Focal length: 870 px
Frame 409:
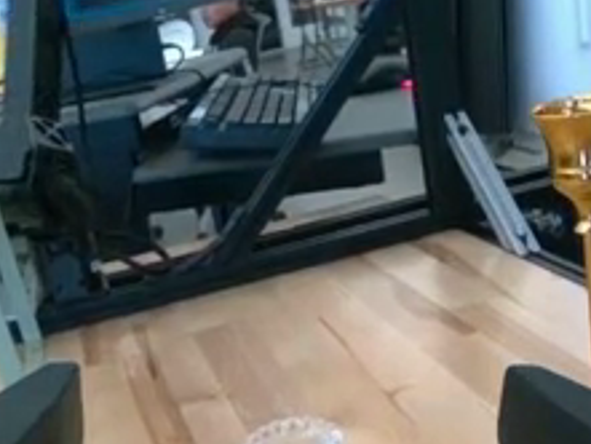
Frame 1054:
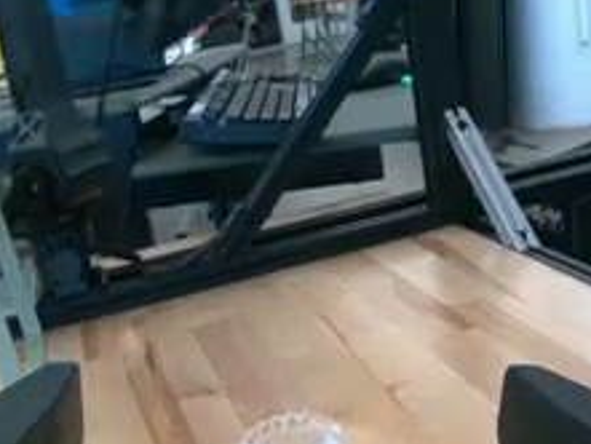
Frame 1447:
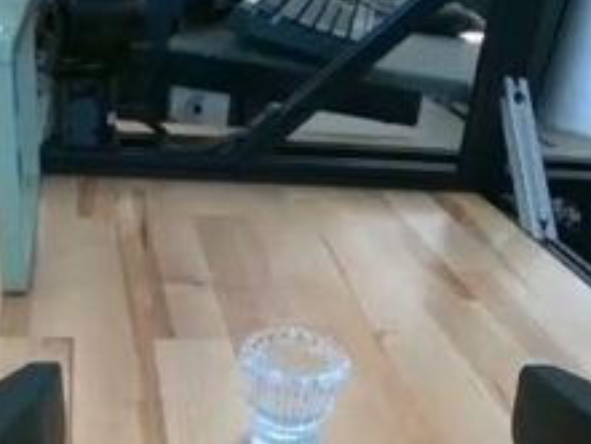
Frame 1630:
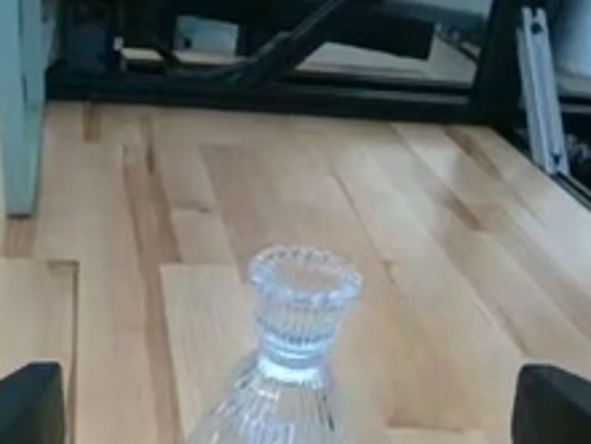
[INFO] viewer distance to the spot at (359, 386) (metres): 0.391
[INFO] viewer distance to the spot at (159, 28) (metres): 0.799
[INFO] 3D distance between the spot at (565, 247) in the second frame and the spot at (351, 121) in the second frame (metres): 0.271
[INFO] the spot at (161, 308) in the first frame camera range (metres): 0.715
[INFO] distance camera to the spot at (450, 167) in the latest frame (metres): 0.659
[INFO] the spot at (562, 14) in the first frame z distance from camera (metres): 3.625
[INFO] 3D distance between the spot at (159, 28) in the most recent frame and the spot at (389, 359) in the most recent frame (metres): 0.487
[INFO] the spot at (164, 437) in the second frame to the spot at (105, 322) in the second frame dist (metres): 0.201
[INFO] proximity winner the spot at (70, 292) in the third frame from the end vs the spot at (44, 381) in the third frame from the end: spot at (44, 381) in the third frame from the end
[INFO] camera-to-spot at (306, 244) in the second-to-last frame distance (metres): 0.611
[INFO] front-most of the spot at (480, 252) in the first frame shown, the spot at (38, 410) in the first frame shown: spot at (38, 410) in the first frame shown
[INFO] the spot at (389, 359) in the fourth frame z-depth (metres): 0.414
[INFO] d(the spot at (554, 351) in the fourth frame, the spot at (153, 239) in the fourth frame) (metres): 0.221
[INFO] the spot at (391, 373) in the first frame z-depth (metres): 0.548
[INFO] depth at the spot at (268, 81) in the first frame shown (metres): 1.121
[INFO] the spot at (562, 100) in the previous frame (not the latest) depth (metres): 3.695
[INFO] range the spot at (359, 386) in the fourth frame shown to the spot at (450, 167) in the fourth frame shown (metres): 0.303
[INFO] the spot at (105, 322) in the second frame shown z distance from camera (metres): 0.687
